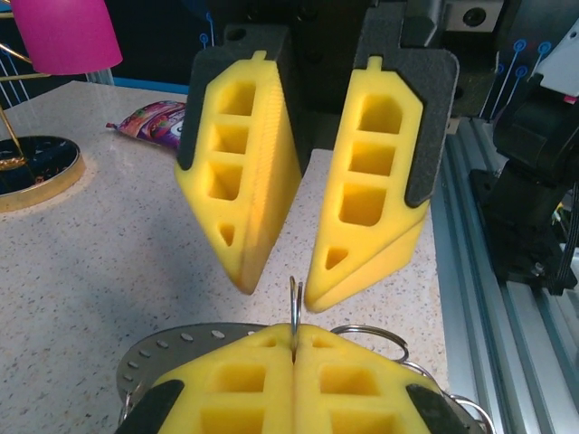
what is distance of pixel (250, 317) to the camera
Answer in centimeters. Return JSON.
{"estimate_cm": 29.2}
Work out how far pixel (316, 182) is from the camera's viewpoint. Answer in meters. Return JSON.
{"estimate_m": 0.455}
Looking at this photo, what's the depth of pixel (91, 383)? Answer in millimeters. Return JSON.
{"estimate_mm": 244}
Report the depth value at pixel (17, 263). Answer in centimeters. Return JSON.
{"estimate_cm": 32.9}
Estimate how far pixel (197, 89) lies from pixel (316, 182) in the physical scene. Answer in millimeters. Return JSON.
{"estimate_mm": 358}
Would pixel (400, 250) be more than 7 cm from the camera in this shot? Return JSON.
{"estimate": true}
